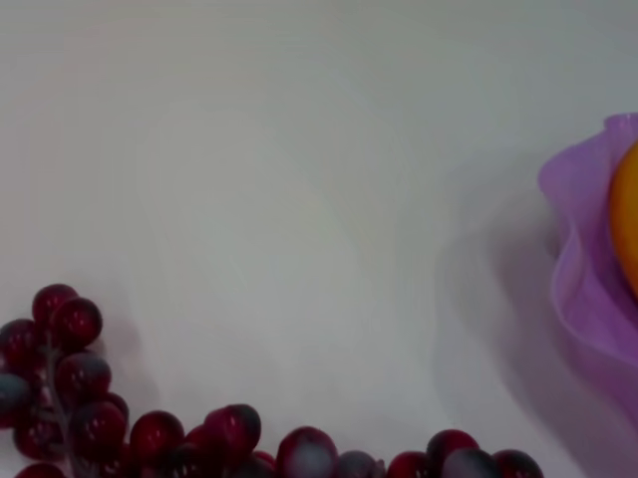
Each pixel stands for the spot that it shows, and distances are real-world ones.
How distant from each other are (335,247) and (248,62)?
155 millimetres

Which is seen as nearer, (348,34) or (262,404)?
(262,404)

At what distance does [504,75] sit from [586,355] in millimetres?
245

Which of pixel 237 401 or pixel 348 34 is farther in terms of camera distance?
pixel 348 34

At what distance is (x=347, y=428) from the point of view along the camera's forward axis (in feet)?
0.816

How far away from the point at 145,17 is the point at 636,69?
35.2cm

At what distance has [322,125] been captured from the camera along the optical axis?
0.364m

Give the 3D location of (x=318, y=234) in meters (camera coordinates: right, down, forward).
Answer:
(0.003, -0.004, 0.311)

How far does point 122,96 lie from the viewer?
1.170 feet

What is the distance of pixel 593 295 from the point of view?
29.7cm

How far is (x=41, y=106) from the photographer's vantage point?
0.343 m

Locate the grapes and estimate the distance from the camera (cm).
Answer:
[70, 369], 22.5 cm

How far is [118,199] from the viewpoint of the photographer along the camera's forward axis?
0.308 metres

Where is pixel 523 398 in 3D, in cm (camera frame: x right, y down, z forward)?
(9.2, 6.9, 26.8)

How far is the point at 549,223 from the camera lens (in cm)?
33.8

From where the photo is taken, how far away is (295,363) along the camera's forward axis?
0.264 metres

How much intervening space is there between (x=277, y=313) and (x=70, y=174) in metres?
0.132

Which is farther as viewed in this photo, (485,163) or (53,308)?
(485,163)
